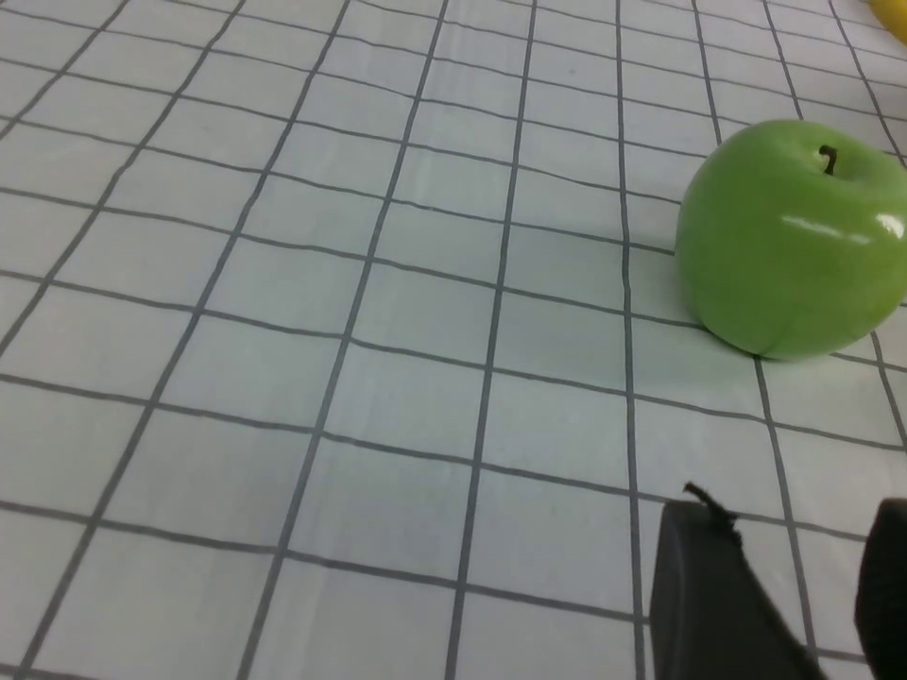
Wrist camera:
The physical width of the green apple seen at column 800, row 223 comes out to 7.6cm.
